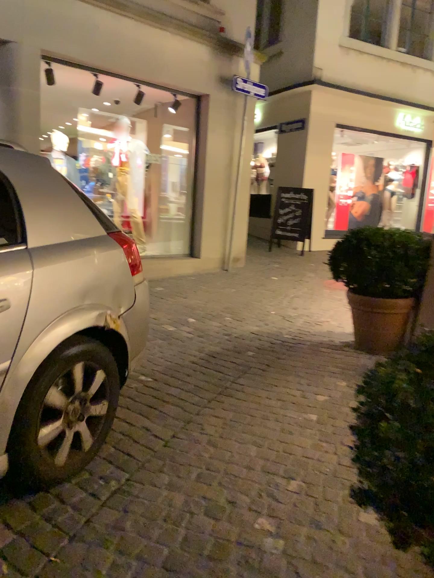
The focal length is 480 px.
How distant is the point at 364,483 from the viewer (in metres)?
0.93

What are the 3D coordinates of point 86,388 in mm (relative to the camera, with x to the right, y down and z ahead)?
(-576, 468, 2119)

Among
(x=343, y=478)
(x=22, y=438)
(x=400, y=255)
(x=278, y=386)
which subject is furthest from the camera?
(x=400, y=255)

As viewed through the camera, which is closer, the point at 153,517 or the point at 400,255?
the point at 153,517

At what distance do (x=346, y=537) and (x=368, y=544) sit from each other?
8 centimetres

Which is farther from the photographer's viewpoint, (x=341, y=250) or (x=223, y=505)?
(x=341, y=250)

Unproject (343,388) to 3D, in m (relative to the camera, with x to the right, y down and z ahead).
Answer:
(0.84, 0.69, 3.14)

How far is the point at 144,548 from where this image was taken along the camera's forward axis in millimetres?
1698

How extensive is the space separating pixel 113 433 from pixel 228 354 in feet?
4.75

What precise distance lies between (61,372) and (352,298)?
98.8 inches

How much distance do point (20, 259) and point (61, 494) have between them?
38.1 inches

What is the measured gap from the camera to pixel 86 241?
6.80 feet

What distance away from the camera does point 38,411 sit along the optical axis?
1.82 metres

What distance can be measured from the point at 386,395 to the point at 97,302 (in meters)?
1.44

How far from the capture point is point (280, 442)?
2.45 meters

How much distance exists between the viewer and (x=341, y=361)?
11.9ft

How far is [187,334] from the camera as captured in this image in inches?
165

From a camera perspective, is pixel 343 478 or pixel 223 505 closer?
pixel 223 505

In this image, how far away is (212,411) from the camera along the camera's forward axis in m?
2.79

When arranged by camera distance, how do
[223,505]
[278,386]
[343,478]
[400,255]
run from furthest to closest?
[400,255] > [278,386] > [343,478] > [223,505]

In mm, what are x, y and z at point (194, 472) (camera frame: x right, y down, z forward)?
(-98, 858, 2170)

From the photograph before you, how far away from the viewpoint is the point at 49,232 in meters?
1.92

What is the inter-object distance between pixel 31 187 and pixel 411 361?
151 centimetres
